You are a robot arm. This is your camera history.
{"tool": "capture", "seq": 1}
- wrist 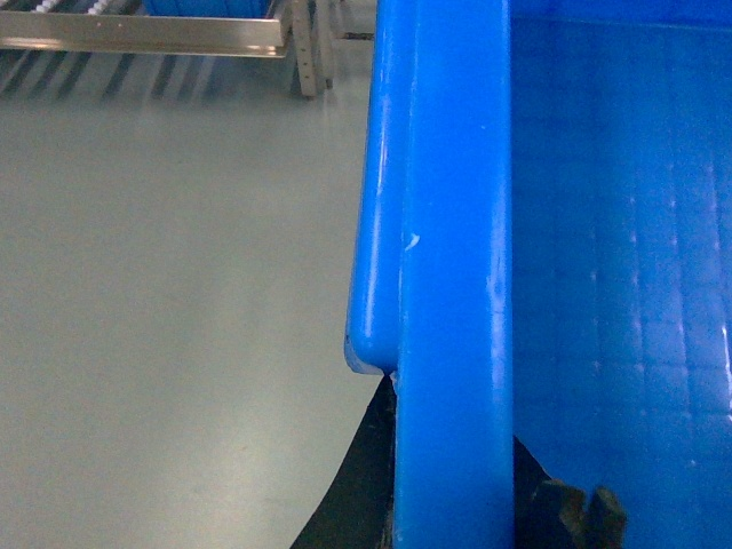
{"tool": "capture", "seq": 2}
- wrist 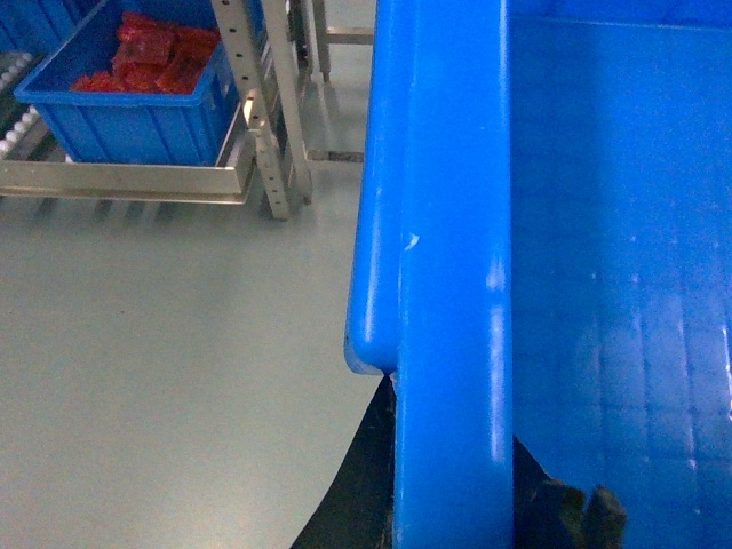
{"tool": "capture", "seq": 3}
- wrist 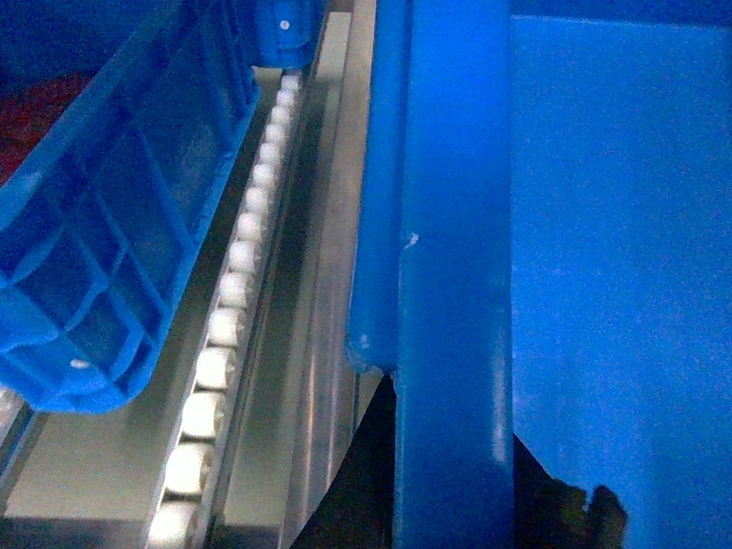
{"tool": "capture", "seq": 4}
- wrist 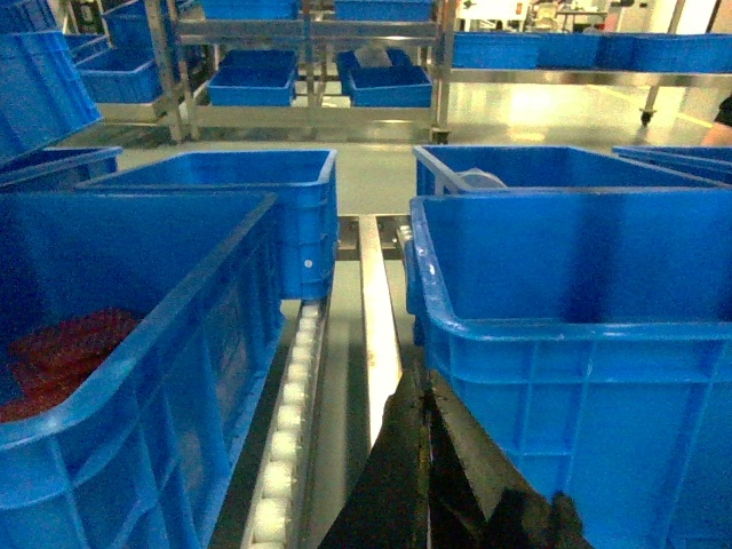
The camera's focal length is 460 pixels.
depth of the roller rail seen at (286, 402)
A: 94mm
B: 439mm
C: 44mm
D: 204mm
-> B
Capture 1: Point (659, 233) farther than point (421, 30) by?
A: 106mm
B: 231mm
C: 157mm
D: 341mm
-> C
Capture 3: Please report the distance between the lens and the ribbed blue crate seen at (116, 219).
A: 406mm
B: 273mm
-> B
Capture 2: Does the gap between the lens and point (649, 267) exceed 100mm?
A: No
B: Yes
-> B
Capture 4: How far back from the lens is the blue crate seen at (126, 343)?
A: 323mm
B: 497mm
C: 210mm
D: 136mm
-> C
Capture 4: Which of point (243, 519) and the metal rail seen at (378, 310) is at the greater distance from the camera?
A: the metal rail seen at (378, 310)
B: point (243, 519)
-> A
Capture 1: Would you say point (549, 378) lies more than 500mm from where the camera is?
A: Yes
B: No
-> B
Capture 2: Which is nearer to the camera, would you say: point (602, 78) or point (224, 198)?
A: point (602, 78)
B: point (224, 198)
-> A
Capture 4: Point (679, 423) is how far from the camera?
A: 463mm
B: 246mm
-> B
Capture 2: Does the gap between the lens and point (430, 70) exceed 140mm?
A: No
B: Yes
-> A
